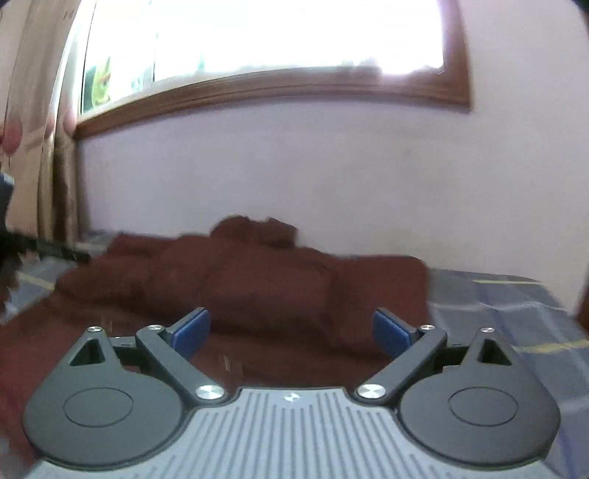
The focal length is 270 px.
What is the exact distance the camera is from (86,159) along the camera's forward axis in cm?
70.4

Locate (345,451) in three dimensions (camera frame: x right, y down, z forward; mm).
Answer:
(8, 34, 39)

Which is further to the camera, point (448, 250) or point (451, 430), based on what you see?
point (448, 250)

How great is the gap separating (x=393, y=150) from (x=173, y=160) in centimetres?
52.7

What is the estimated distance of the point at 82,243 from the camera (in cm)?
61.4

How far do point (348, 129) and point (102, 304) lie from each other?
0.534m

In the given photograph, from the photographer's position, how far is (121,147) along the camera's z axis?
657mm

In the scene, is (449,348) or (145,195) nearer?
(449,348)

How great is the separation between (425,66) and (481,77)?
0.128 meters

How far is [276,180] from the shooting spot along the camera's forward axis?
59.0cm

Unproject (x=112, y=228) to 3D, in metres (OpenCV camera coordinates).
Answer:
(-0.603, -0.081, 0.752)

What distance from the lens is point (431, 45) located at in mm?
440

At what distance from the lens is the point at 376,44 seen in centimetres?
48.6

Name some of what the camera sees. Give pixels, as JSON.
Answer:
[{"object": "garment", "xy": [257, 283]}, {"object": "curtain", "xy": [55, 165]}, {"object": "wood-framed window", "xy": [257, 85]}]

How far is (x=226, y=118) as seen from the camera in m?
0.569

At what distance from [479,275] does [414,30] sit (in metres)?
0.580

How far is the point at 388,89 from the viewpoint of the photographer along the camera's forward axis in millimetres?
469

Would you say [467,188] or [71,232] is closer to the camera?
[467,188]
